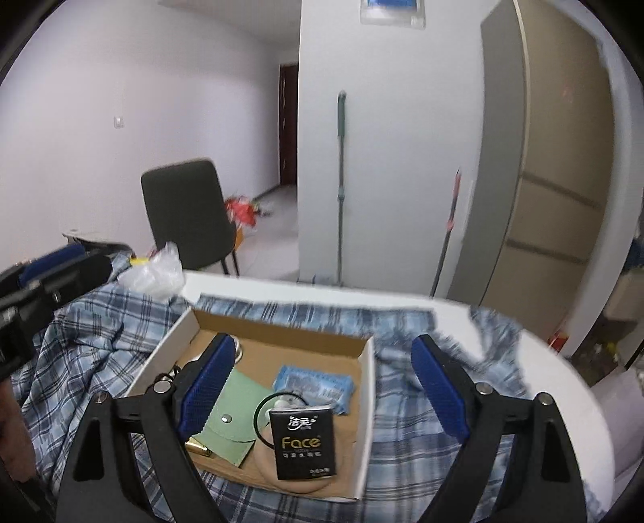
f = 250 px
Prompt: Quick one: depth of the spot at <409, 252>? In centimetres, please.
Response: 134 cm.

Prompt: how far away is the spot at <148, 160> from the camera in this shot
In centimetres, please.
Response: 147 cm.

Prompt: Distance of the spot at <404, 260> from camera < 82 cm?
Response: No.

Prompt: Which is the more faraway one, the spot at <459, 295> or the spot at <230, 258>?
Response: The spot at <230, 258>.

